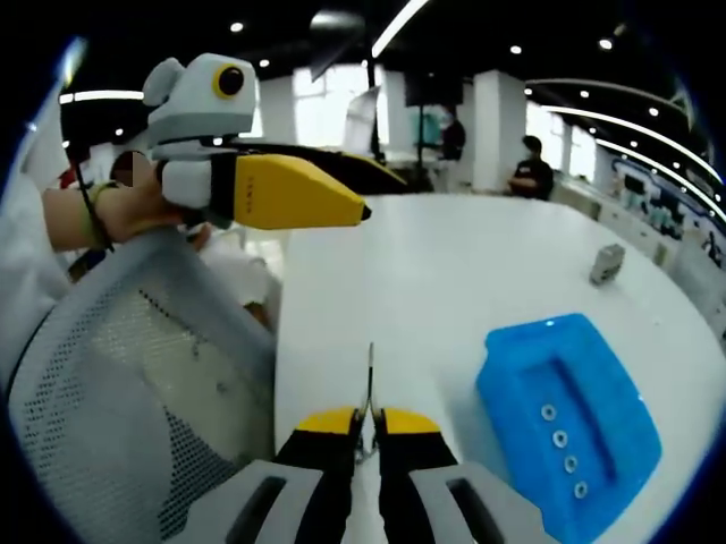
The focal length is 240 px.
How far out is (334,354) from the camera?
21.1cm

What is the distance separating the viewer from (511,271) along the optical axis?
1.046 ft

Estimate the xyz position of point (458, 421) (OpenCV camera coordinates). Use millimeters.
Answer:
(69, 99, 150)

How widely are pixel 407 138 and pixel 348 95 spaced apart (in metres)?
1.241

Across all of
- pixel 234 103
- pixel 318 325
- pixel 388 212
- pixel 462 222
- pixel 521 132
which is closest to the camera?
pixel 234 103

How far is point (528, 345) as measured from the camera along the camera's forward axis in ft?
0.523

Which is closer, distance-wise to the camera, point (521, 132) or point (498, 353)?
point (498, 353)

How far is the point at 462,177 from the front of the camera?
3834mm

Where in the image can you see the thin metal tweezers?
(371, 380)

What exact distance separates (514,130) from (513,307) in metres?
4.043

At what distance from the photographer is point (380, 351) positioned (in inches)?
8.34

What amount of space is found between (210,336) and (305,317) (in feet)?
0.353

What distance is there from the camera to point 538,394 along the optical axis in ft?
0.499

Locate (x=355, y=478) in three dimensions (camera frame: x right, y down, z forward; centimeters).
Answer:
(-0.7, 12.2, 11.9)

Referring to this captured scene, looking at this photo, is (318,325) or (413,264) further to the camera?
(413,264)

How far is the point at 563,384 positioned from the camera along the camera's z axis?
0.152 metres

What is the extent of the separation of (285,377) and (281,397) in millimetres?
20

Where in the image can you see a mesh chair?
[137,387]

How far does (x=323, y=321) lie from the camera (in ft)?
0.811
